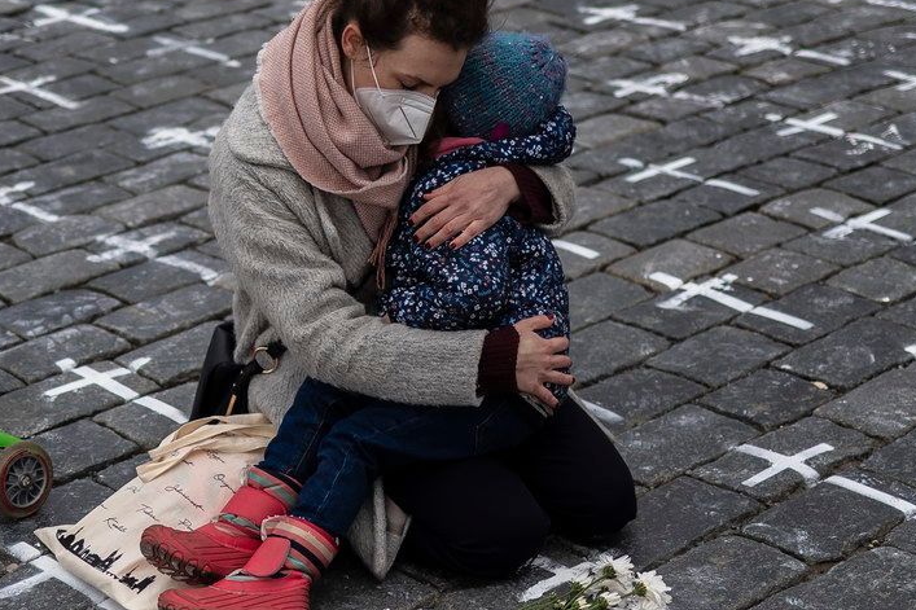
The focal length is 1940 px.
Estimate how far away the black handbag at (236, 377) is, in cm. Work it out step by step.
Endpoints: (233, 324), (189, 420)
Physical size ≈ 24.7 cm
Size in the image = √((233 − 189)² + (420 − 324)²) = 106 px
Depth = focal length × physical size / size in the image = 1940 × 24.7 / 106 = 452.1 cm
